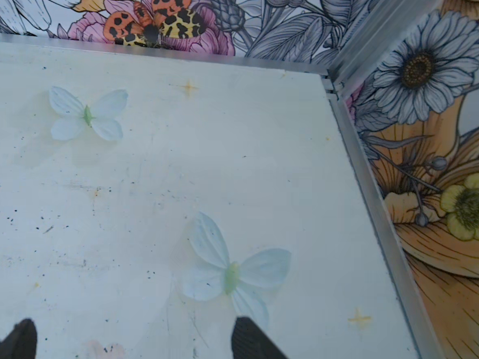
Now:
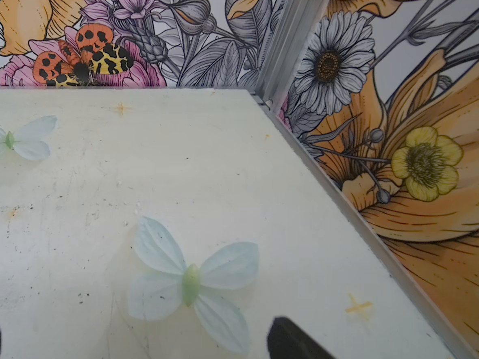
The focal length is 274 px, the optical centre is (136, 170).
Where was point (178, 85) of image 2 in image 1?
[247, 57]
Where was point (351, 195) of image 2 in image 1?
[391, 207]
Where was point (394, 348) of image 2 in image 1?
[376, 353]
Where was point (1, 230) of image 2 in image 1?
[88, 207]
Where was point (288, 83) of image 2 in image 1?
[368, 70]
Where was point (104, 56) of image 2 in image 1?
[177, 20]
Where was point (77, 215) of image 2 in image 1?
[146, 203]
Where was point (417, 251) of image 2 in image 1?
[432, 274]
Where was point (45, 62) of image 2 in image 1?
[117, 21]
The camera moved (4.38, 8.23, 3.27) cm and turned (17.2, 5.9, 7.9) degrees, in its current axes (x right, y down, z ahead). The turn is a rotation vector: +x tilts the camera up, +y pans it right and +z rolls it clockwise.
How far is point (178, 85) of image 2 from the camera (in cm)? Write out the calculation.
In image 1: (247, 57)
Lens distortion: small, but non-square pixels can throw off triangulation
Depth ≈ 45.9 cm
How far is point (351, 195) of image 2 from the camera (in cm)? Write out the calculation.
In image 1: (391, 207)
Lens distortion: small
Corrected for the turn = (391, 207) rotated by (-17.2, -5.9, -7.9) degrees = (365, 255)
Disparity in y = 255 - 195 = 60 px
Pixels from centre = 255 - 170 = 85 px
Depth = (focal length × move down - pixels from centre × move ahead) / disparity = (274 × 8.23 - 85 × 3.27) / 60 = (2255.02 - 277.95) / 60 = 1977.07 / 60 = 33.0 cm
